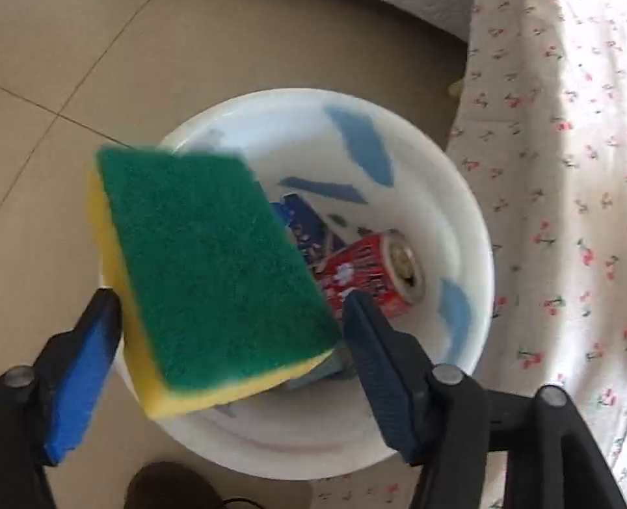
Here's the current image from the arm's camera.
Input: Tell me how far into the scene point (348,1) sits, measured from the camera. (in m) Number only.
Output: 0.601
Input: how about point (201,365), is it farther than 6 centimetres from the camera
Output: Yes
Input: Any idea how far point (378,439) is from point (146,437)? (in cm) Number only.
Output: 35.8
